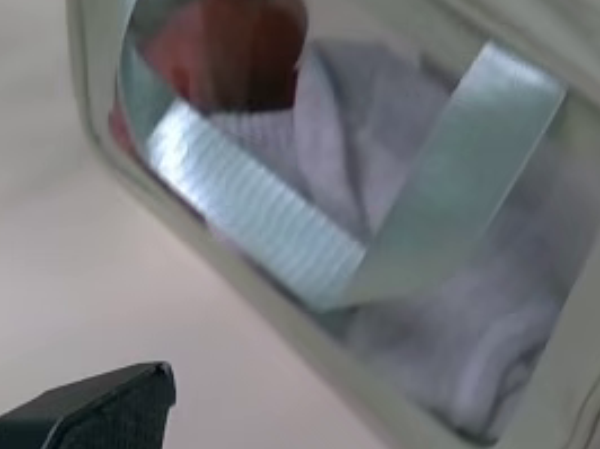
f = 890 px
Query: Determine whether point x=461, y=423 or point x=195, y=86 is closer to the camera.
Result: Point x=461, y=423.
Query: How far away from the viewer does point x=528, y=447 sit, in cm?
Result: 24.9 cm from the camera.
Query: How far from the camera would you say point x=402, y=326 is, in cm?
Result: Depth: 28.6 cm.
